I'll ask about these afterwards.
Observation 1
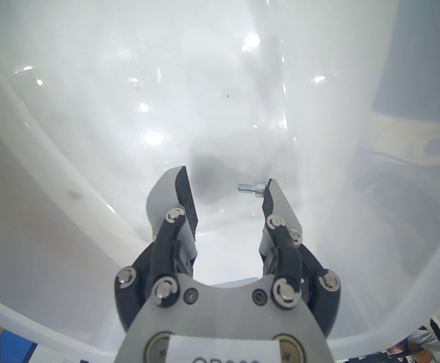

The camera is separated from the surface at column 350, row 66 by 8 centimetres.
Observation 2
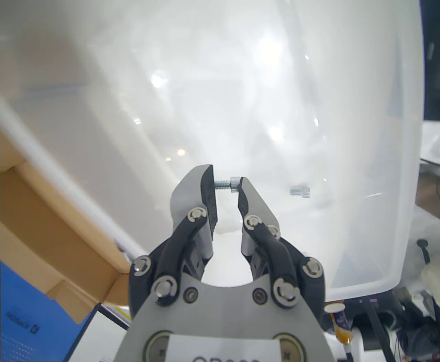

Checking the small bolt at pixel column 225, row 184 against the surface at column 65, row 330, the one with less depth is the small bolt at pixel column 225, row 184.
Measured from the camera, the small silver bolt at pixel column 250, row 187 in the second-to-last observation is 13 centimetres away.
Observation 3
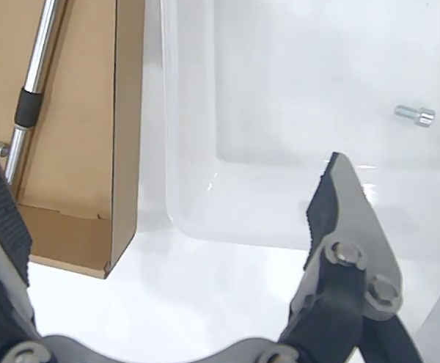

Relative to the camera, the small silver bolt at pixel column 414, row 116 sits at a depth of 25 centimetres.
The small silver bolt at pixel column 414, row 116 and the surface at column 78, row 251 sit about 26 centimetres from each other.
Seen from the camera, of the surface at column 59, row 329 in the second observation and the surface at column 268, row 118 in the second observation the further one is the surface at column 59, row 329 in the second observation.
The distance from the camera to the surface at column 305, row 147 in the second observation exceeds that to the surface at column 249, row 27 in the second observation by 4 centimetres.
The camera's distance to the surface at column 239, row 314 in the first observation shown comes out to 6 centimetres.
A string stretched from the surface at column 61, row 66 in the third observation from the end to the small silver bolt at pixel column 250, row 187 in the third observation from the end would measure 14 centimetres.
